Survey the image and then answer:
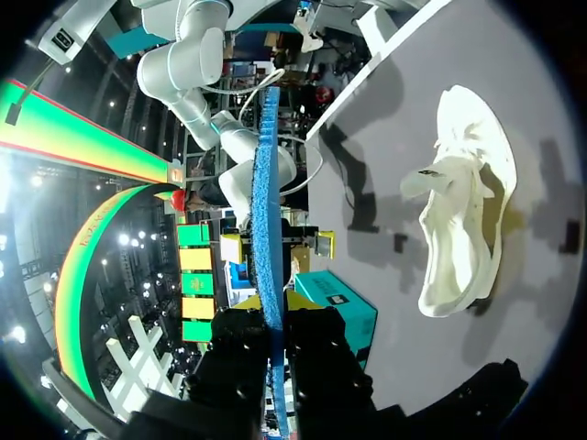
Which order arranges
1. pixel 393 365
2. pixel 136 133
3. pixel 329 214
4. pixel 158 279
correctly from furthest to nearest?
pixel 158 279 > pixel 136 133 > pixel 329 214 > pixel 393 365

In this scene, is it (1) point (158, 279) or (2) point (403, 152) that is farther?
(1) point (158, 279)

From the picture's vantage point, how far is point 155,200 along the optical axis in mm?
5401

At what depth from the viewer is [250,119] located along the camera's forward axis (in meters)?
2.30

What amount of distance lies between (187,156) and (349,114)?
217.6 centimetres

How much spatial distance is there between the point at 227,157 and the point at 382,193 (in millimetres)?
2190

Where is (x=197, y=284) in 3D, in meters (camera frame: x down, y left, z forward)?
(2.528, 3.350, 6.548)

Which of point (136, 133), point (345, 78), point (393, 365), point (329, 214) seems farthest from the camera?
point (136, 133)

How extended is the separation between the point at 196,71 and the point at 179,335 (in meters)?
8.20

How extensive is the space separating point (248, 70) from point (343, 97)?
5.45m

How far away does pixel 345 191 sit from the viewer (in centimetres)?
59.8

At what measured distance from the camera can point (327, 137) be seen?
692 mm

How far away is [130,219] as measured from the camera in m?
4.26

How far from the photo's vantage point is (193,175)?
2126 millimetres

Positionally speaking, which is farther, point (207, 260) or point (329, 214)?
point (207, 260)

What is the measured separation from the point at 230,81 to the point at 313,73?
4.433 feet

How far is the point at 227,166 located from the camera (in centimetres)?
224.9

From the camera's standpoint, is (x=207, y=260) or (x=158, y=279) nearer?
(x=158, y=279)

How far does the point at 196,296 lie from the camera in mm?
6488

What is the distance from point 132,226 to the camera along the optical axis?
4.33 meters

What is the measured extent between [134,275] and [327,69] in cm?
662.8

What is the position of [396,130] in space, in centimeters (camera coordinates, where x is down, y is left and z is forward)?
(-18.4, -23.2, 32.8)

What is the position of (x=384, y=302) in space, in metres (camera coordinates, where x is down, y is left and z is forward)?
(0.206, -0.240, 0.394)
